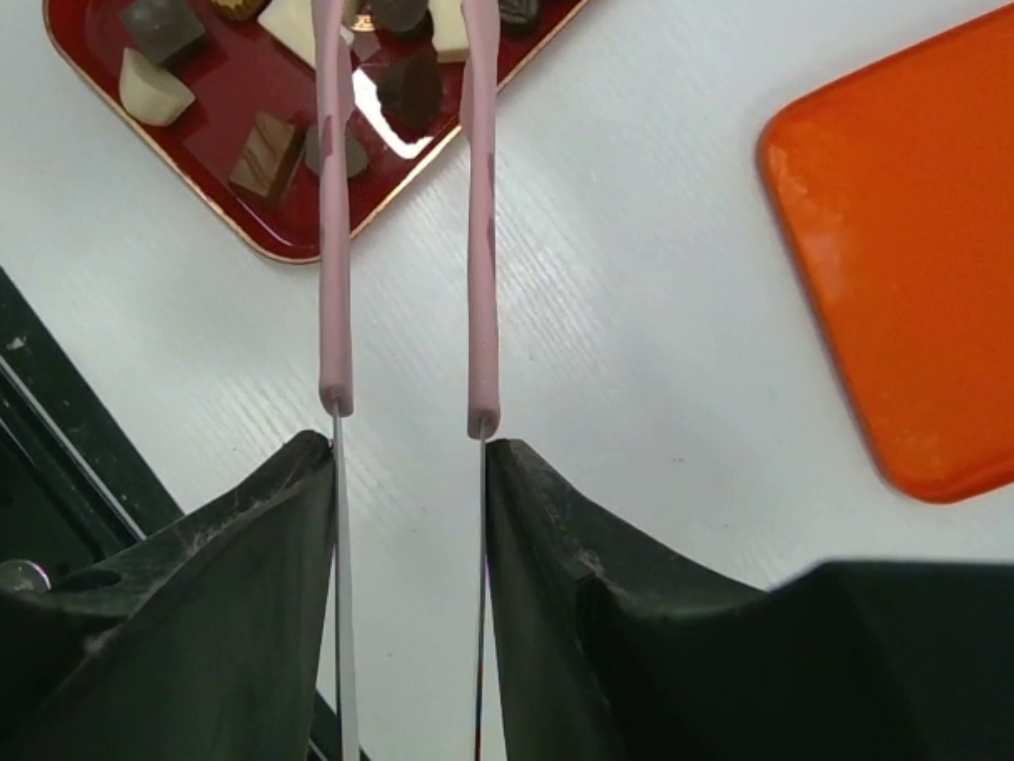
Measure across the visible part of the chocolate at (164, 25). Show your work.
Actual size ≈ 2.8 cm
Opposite edges: (136, 46), (190, 7)
Apparent size = √((190 − 136)² + (46 − 7)²) = 67 px
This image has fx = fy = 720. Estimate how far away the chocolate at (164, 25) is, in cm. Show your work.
Distance = focal length × actual size ÷ apparent size = 720 × 2.8 ÷ 67 = 30.1 cm
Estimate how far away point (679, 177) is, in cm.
31.3
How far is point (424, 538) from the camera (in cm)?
32.3
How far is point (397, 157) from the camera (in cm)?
31.0
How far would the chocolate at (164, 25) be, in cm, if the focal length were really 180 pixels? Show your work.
Distance = focal length × actual size ÷ apparent size = 180 × 2.8 ÷ 67 = 7.5 cm
